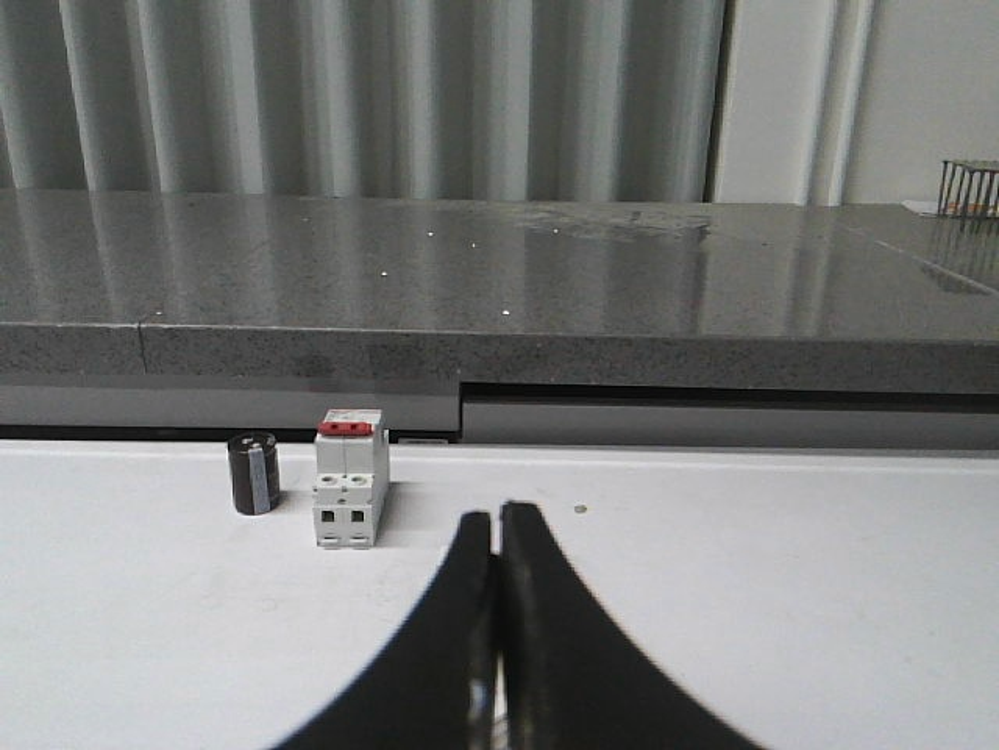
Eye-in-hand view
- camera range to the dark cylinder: 476 mm.
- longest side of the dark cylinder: 50 mm.
